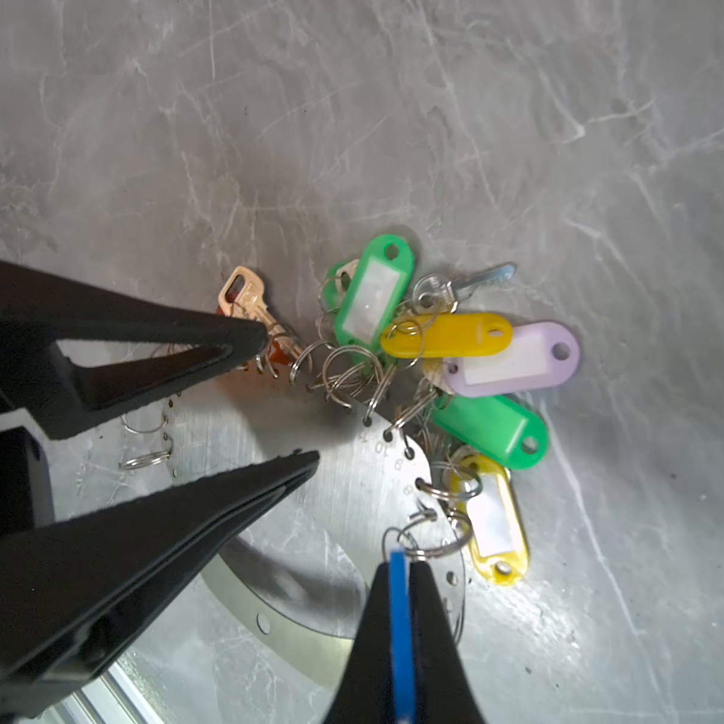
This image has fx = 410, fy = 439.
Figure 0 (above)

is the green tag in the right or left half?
right
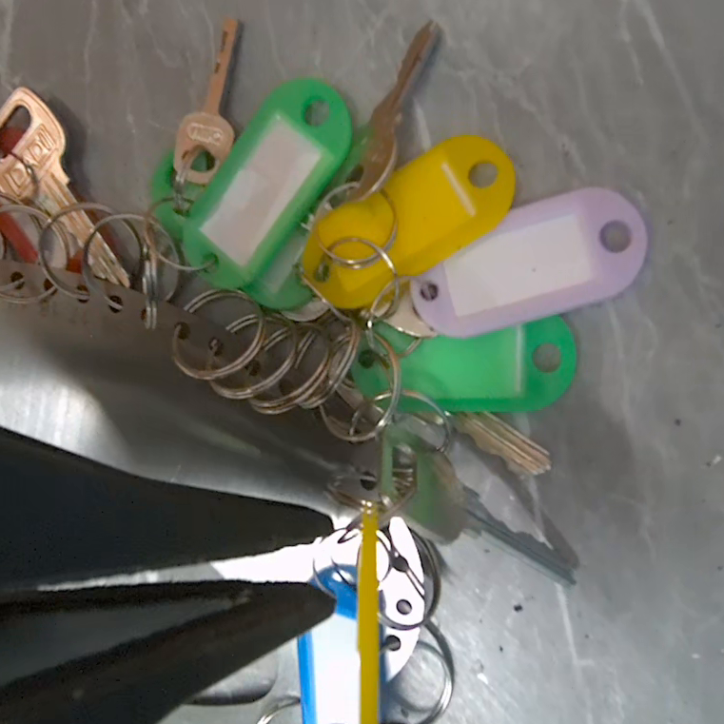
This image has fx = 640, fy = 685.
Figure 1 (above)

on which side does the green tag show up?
left
